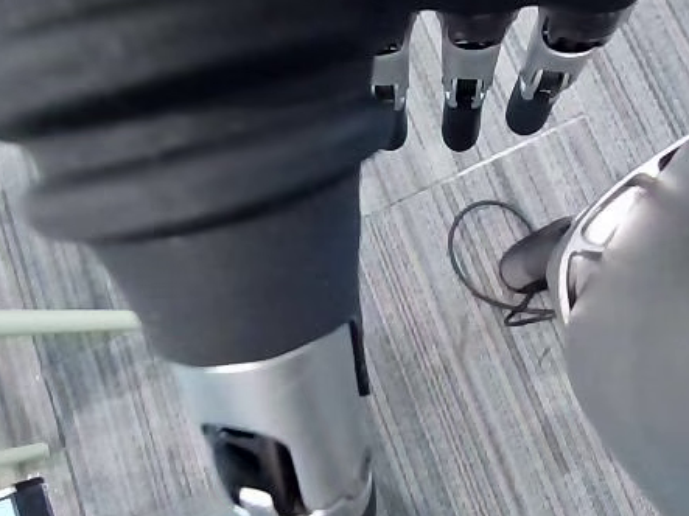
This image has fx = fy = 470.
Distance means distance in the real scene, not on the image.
Point [436, 174] lies at a distance from point [521, 278] of about 17 cm.
By my estimate, point [436, 174] is 61 cm from the camera.
Straight-line distance, point [669, 297] to point [549, 45]: 8 cm.
The distance from the camera to point [346, 274] is 7 cm.
The estimated distance from point [479, 20] to point [78, 403] is 87 cm.
